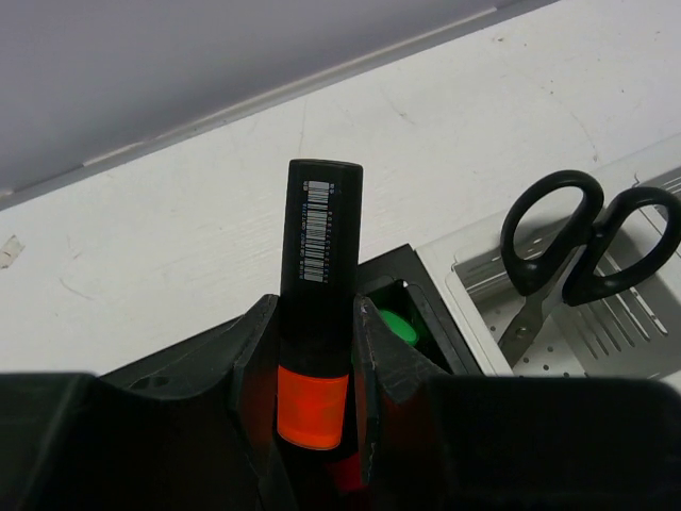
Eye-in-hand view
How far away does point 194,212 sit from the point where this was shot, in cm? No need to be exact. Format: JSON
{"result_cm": 37}
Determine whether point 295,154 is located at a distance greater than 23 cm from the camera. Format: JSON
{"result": true}
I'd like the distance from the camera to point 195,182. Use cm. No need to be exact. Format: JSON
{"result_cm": 38}
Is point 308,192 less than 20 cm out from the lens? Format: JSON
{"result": true}
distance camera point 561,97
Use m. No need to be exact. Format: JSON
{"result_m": 0.37}
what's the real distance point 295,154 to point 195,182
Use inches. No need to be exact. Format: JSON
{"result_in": 4}
